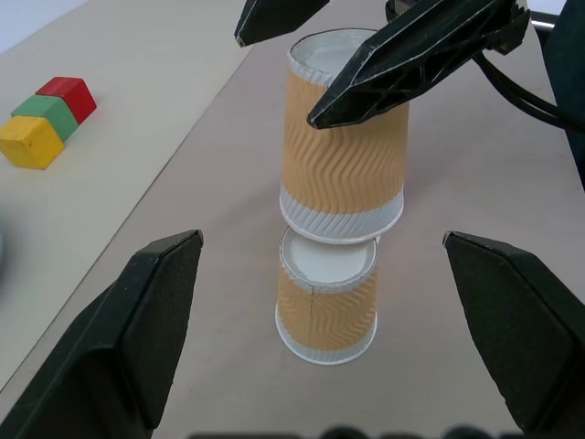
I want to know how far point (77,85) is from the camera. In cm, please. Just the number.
42.3
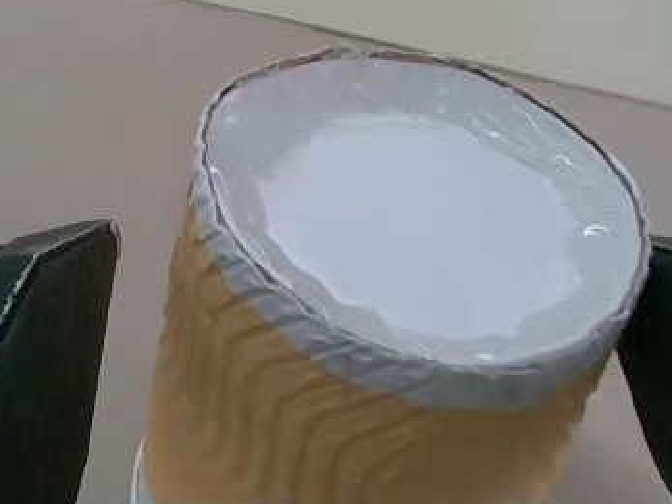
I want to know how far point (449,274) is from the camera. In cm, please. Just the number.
8.0
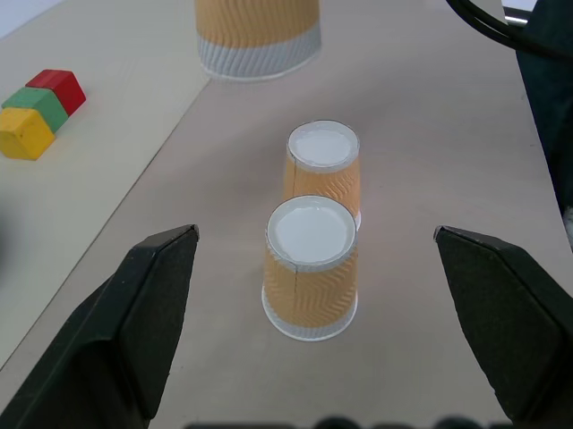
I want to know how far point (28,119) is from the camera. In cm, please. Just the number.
37.3
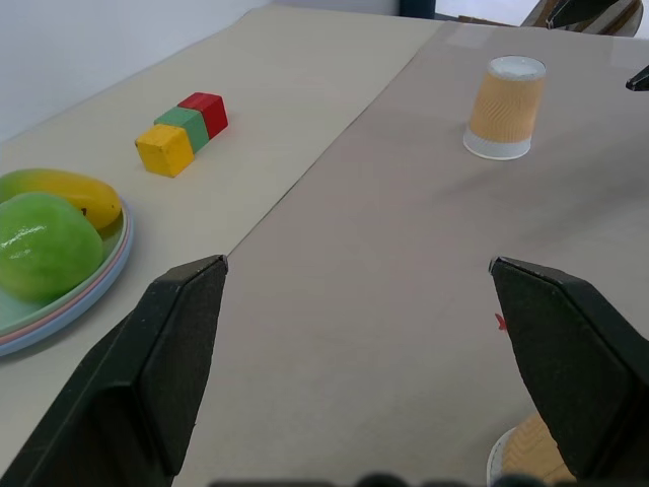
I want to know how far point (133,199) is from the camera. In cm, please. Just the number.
41.1
